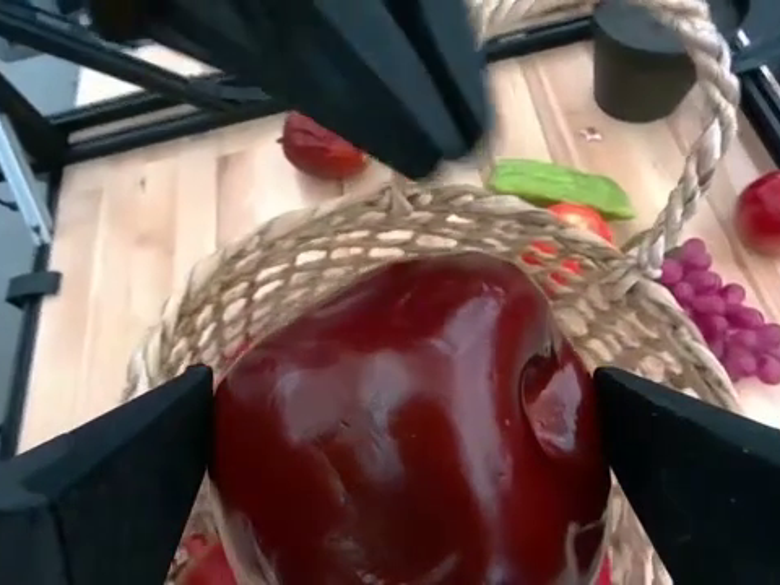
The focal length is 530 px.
The side offset from the fingertips to the red apple at [410, 468] works out to 0.003 meters to the left.
The sideways correction needed to align the end effector with the wrinkled green cucumber is 0.152 meters to the right.
The depth at the wrinkled green cucumber is 0.455 meters.
